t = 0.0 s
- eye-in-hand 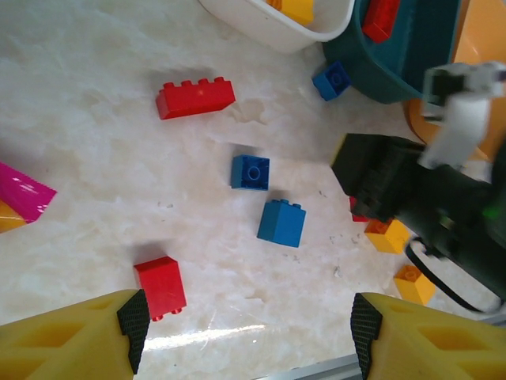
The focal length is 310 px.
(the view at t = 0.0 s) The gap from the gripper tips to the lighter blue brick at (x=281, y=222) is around 211 millimetres.
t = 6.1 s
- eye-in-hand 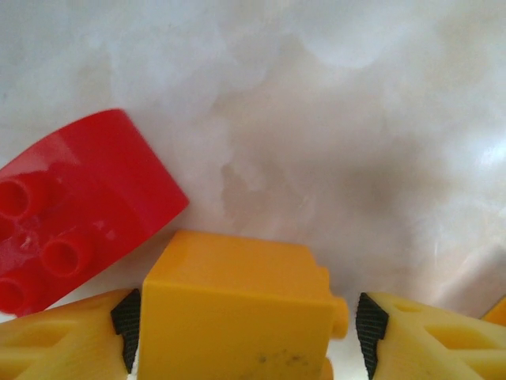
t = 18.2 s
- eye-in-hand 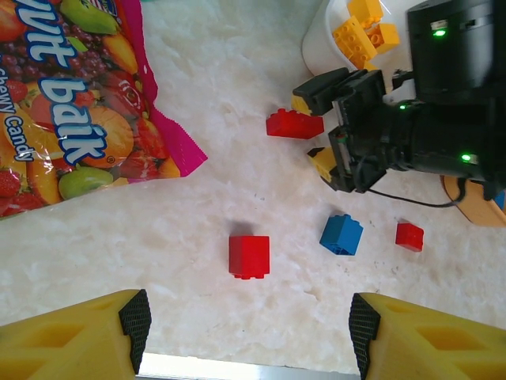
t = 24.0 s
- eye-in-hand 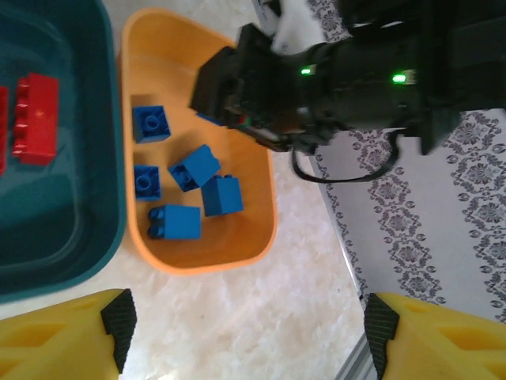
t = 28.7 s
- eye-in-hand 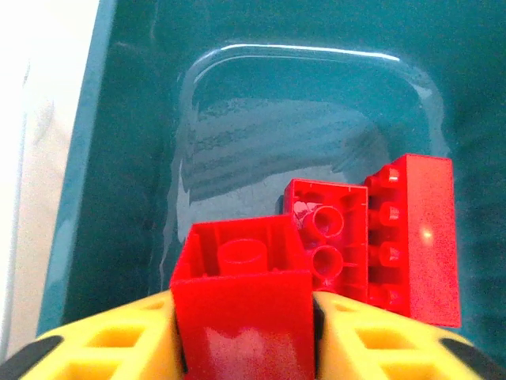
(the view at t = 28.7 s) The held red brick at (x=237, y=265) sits 22 millimetres from the gripper's fingertips.
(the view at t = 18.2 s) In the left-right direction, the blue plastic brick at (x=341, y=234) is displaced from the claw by 109 millimetres to the right.
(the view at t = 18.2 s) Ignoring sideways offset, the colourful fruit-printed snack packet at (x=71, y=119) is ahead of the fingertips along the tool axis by 160 millimetres.
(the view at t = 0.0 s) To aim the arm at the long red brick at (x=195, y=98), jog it 47 millimetres to the left and 28 millimetres up.
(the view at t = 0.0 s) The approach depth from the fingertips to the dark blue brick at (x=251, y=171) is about 214 millimetres.
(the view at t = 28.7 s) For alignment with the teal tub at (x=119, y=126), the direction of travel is left.
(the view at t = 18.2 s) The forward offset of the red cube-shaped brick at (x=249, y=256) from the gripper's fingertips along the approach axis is 180 millimetres.
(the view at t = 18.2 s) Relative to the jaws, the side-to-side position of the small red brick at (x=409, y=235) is 230 millimetres to the right.
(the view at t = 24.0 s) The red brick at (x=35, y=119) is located 228 millimetres from the end effector's fingertips.
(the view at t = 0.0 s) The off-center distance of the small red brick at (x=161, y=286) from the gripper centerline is 70 millimetres to the left.
